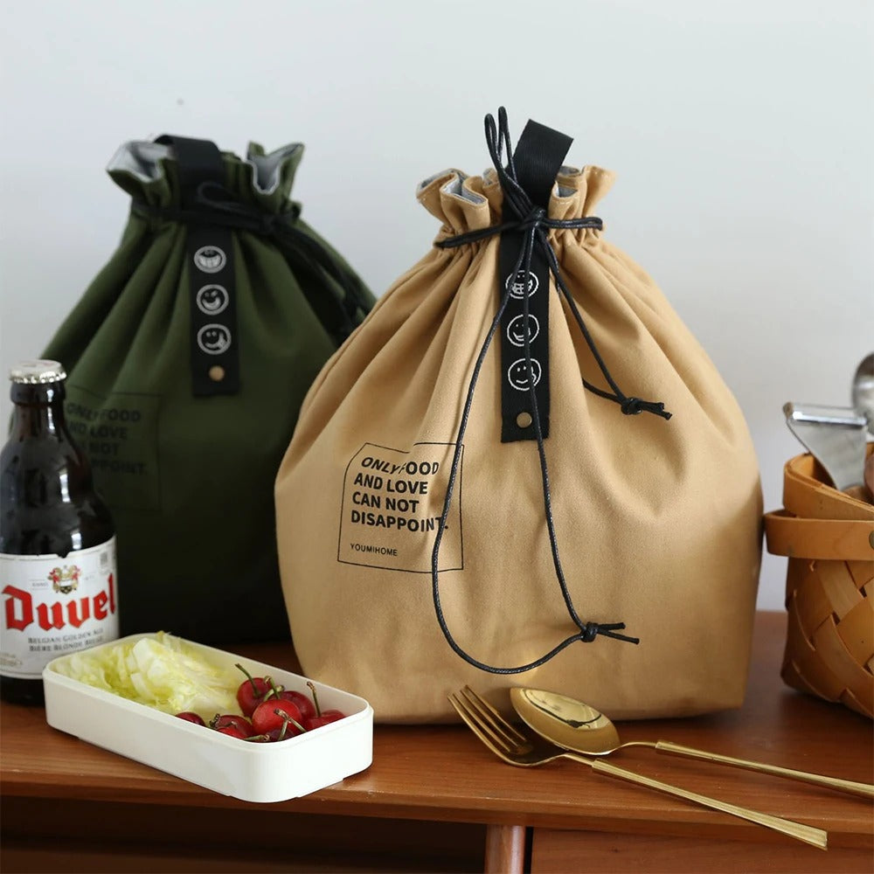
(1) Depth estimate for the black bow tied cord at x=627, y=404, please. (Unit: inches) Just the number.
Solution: 33.5
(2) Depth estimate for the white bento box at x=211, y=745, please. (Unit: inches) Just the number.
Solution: 31.0
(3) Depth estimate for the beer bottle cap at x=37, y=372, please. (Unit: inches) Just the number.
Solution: 33.9
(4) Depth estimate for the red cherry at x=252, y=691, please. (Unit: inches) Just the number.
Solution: 33.3
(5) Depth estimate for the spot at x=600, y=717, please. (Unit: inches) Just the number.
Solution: 33.6
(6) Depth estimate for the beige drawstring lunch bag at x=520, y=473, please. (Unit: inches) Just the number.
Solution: 33.1
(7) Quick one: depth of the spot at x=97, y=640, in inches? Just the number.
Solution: 35.2
